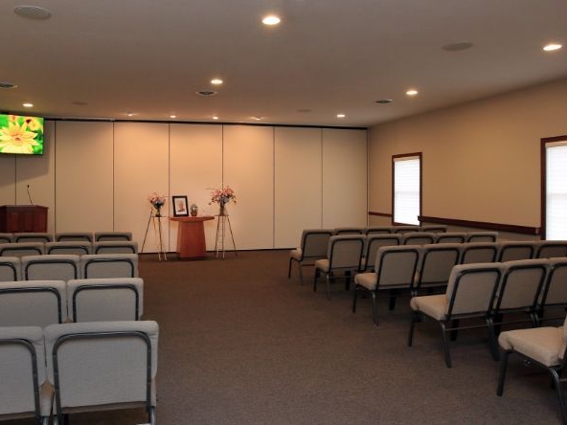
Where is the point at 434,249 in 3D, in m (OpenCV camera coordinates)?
(1.63, 0.40, 5.52)

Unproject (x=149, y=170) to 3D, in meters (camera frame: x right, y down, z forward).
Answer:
(-3.09, -0.97, 12.02)

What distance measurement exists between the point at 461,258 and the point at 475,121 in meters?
4.39

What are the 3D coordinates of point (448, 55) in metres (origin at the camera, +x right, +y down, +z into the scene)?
(1.96, -1.86, 6.07)

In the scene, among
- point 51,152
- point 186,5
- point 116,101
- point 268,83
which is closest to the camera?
point 186,5

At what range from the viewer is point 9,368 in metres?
2.46

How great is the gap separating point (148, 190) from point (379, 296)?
22.4ft

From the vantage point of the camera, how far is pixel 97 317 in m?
3.68

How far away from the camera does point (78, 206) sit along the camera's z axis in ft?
38.5

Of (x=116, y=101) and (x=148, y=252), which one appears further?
(x=148, y=252)

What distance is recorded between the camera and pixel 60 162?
11.6 metres

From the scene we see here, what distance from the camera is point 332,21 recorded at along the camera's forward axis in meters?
4.84

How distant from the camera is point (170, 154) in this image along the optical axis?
12.1 m

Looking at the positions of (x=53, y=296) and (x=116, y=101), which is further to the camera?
(x=116, y=101)

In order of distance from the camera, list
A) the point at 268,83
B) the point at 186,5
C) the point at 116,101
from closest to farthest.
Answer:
1. the point at 186,5
2. the point at 268,83
3. the point at 116,101

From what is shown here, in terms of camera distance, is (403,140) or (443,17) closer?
(443,17)

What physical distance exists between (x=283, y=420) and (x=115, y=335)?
54.9 inches

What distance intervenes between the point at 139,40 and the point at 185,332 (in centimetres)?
311

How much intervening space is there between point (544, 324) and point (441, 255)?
1.32 m

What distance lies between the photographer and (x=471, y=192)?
925cm

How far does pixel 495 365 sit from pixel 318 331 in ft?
5.91

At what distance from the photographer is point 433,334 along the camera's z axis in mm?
5279

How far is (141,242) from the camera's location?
39.3 feet
